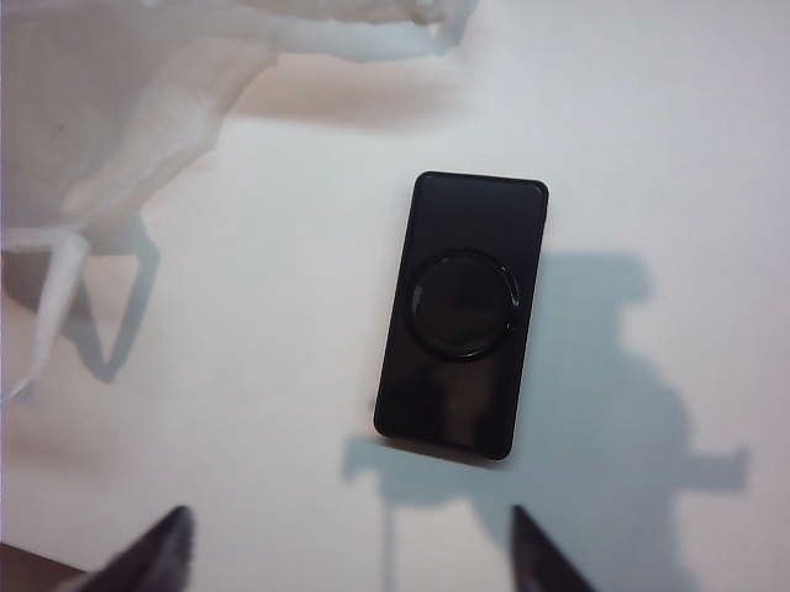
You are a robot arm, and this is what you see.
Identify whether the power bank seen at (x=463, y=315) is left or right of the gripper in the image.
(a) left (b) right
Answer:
(b)
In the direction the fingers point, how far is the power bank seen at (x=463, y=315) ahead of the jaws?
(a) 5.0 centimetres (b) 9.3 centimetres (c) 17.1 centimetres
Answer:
(c)
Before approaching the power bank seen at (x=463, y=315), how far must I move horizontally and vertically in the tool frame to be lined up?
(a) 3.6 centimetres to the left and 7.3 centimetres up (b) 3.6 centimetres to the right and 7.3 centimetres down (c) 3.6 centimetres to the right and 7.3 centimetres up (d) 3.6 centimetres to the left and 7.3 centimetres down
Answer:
(b)
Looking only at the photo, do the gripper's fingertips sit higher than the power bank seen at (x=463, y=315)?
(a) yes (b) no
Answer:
(b)
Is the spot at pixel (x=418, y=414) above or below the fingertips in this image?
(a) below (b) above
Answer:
(b)
